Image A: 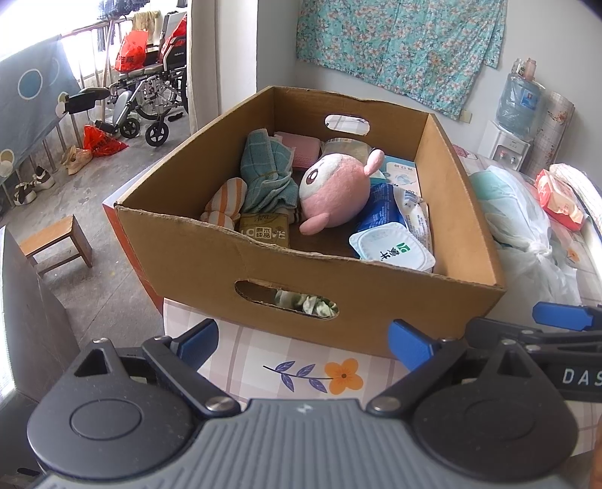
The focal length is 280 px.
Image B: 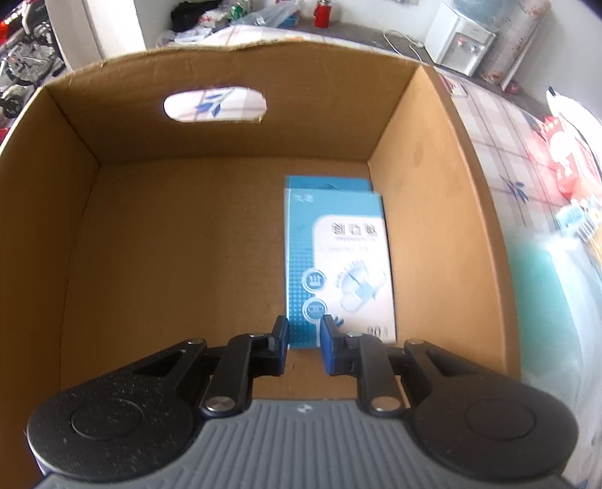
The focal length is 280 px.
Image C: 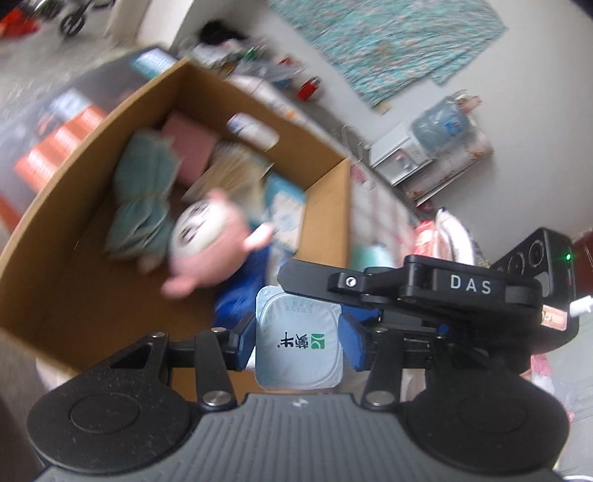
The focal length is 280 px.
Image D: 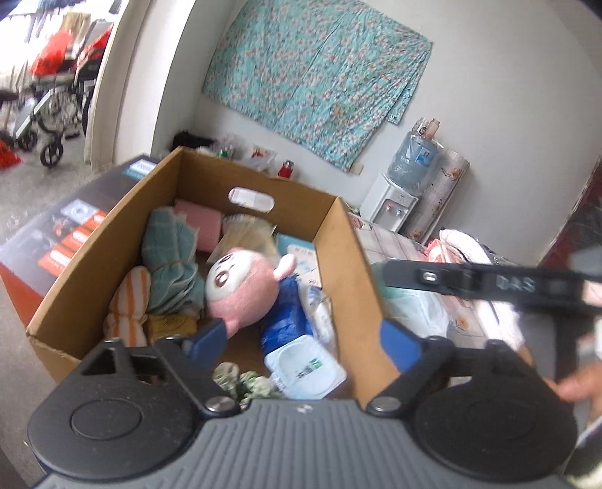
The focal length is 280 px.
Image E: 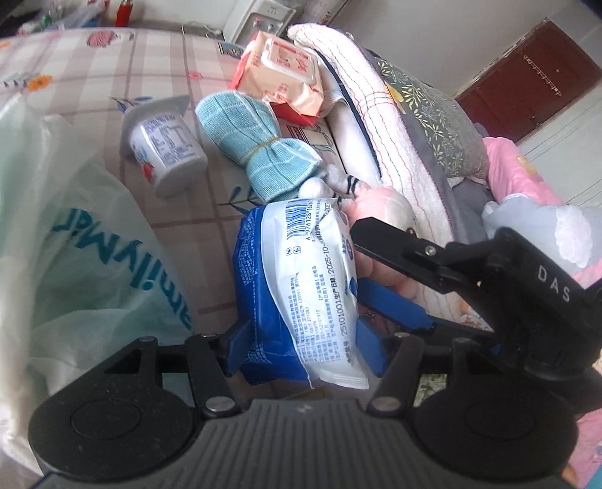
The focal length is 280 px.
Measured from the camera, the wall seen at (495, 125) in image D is 1.66 meters away.
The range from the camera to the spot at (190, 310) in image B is 0.17 meters.
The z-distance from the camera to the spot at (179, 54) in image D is 1.11 meters.
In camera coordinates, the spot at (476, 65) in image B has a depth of 1.09 meters.
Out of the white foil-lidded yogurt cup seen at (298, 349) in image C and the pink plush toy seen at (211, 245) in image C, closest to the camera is the white foil-lidded yogurt cup.
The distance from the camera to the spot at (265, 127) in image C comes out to 0.37 meters.
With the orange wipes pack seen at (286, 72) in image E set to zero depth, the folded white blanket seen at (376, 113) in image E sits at 0.05 meters.
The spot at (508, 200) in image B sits 0.25 meters from the camera.
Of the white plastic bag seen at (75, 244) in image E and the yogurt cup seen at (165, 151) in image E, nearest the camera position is the white plastic bag.
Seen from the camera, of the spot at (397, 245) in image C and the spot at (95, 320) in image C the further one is the spot at (397, 245) in image C.
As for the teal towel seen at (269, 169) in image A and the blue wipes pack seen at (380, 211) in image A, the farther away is the teal towel.
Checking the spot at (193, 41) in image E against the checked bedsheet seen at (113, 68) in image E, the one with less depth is the checked bedsheet seen at (113, 68) in image E.
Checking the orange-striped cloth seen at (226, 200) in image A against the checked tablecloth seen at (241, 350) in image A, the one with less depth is the checked tablecloth.
